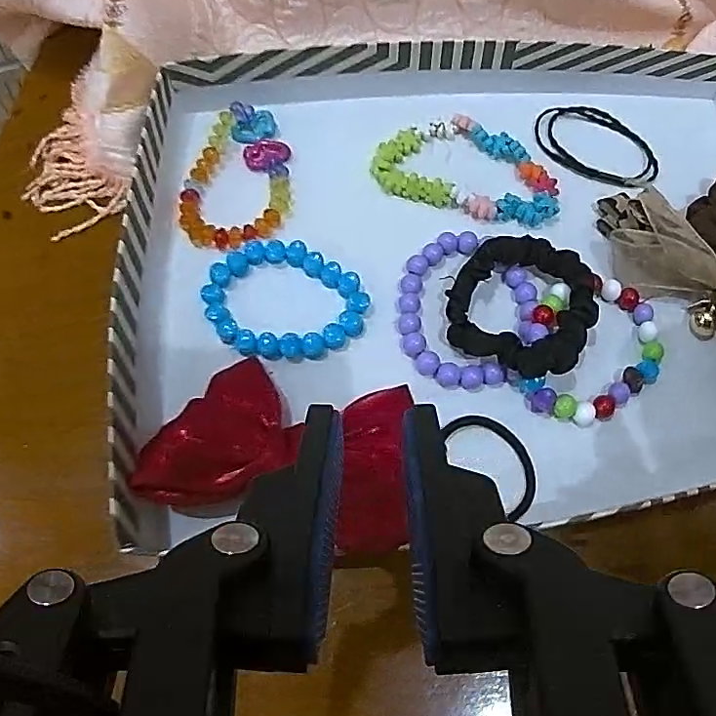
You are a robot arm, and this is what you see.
(1) Does the black scrunchie near column 561, row 347 span more than 10 centimetres in width? Write 1 for yes and 0 for no.
Solution: 0
(2) The black scrunchie near column 561, row 347: which way does the red bow near column 225, row 440 have to move to get there, right or left?
Solution: right
